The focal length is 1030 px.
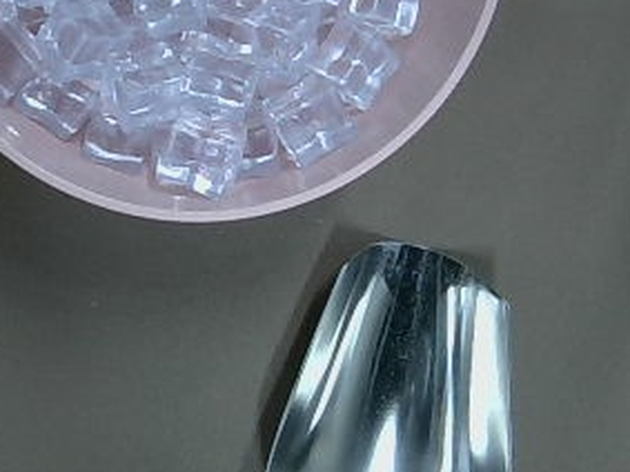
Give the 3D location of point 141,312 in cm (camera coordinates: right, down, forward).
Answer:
(-7.2, 3.2, 42.4)

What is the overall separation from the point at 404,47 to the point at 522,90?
9.0cm

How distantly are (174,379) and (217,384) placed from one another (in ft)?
0.06

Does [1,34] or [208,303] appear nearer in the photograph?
[1,34]

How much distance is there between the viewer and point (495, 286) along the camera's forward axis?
449 millimetres

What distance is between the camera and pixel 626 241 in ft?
1.50

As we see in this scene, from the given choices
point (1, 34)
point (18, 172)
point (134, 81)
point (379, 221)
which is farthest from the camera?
point (379, 221)

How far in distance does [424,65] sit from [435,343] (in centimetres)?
12.4

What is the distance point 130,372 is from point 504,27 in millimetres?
211

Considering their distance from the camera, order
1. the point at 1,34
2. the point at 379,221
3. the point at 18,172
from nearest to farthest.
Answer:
the point at 1,34
the point at 18,172
the point at 379,221

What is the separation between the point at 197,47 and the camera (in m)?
0.36

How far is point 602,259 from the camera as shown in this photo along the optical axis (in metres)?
0.46

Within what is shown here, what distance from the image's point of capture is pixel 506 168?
44.4 cm

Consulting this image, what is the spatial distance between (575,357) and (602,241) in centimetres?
5.0

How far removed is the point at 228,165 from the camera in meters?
0.35

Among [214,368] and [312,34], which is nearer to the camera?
[312,34]

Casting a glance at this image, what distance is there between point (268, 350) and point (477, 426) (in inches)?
3.46

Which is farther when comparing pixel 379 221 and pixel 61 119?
pixel 379 221

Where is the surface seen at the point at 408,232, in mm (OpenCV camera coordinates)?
(38, -2, 440)

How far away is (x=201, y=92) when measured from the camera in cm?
35.5

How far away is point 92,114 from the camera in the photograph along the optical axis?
13.61 inches

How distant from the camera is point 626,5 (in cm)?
44.4

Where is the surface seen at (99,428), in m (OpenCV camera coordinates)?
(-0.090, 0.080, 0.427)
